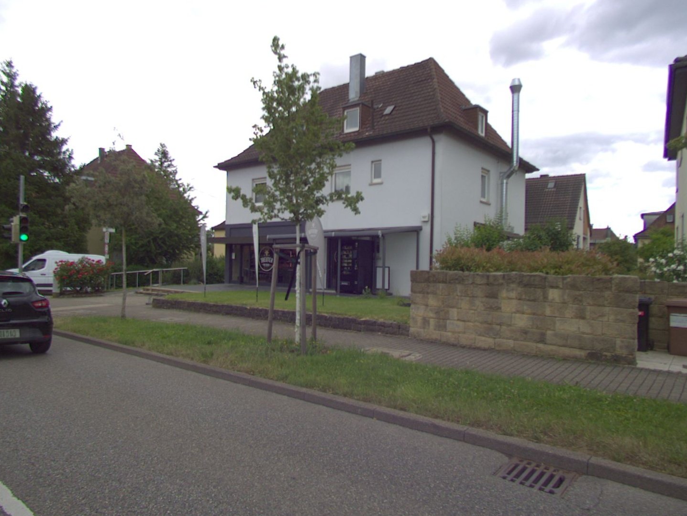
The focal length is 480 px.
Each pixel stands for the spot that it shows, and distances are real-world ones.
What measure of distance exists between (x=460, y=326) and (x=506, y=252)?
3.17m

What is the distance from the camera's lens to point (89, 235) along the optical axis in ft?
122

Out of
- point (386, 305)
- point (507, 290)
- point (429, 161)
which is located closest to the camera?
point (507, 290)

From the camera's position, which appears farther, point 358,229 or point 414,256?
point 358,229

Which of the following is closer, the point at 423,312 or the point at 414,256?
the point at 423,312

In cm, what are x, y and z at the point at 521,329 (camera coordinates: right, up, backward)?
(303, -118, -845)

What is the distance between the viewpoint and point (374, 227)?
19887 mm

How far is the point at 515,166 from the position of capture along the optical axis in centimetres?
2201

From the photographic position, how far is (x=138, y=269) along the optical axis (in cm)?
3516

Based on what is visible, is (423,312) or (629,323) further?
(423,312)

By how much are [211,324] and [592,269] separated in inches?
335

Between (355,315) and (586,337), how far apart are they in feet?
15.7

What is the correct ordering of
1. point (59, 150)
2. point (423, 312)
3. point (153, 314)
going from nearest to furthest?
point (423, 312), point (153, 314), point (59, 150)

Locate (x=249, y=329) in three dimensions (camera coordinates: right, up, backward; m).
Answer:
(-2.17, -1.62, -10.95)

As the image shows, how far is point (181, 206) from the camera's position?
35.9m

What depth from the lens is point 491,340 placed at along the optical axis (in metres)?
8.72

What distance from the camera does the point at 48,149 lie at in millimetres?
30200

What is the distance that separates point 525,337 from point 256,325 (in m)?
6.16

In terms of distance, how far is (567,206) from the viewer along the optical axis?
1619 inches

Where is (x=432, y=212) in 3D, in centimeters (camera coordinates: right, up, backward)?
(330, 166, -1819)

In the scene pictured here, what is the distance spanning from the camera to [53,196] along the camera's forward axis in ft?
99.3

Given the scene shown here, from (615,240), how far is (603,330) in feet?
216

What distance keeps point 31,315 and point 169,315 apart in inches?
244
